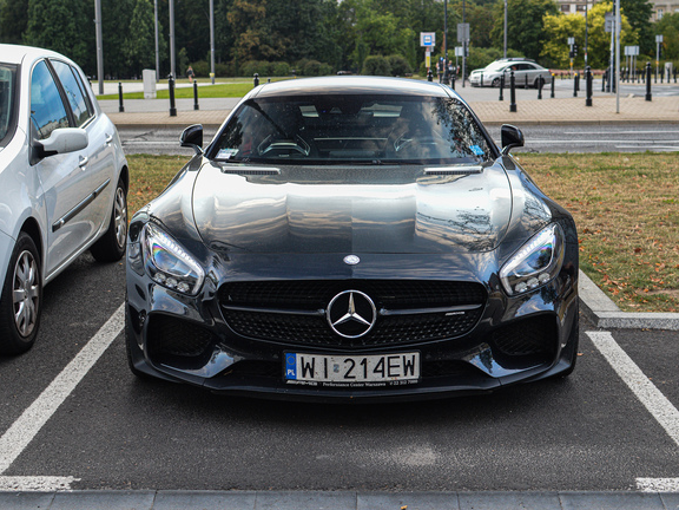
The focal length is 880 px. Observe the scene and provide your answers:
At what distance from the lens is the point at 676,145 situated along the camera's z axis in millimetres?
15437

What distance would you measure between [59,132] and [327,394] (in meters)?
2.53

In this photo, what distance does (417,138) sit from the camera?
4954 millimetres

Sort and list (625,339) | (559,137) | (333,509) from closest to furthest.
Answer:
(333,509) → (625,339) → (559,137)

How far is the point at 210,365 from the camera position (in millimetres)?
3611

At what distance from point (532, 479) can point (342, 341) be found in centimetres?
90

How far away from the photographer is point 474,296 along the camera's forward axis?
357 centimetres

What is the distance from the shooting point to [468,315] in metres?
3.58

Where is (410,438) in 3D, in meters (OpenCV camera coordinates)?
(0.29, 0.74, 3.55)

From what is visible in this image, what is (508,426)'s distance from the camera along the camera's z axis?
366 centimetres

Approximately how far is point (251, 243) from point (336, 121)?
1.65 m

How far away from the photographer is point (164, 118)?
21.5 m

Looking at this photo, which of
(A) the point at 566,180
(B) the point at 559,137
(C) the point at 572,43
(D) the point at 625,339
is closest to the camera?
(D) the point at 625,339

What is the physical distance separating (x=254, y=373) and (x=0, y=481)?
3.40 feet

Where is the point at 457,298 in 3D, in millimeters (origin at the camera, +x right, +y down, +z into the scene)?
(484, 176, 3573)

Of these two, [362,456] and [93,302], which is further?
[93,302]

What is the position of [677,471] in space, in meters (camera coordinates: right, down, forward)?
(1.24, 0.79, 3.21)

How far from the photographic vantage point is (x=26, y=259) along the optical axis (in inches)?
183

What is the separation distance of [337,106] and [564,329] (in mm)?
2085

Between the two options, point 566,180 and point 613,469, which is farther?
point 566,180

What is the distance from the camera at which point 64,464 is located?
329 cm

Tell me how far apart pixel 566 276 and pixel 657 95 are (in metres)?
31.0

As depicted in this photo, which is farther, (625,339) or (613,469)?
(625,339)
